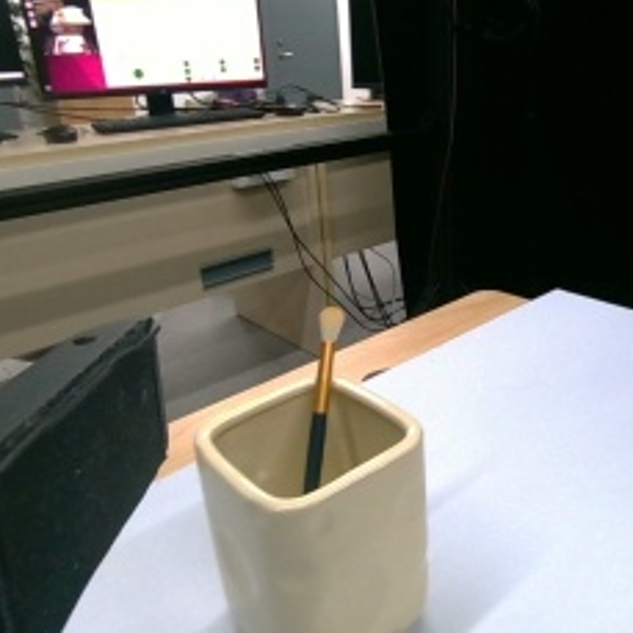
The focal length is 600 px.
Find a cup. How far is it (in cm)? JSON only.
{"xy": [316, 532], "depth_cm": 22.3}
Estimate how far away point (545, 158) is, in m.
1.439
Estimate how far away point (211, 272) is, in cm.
154.0
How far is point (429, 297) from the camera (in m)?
1.604
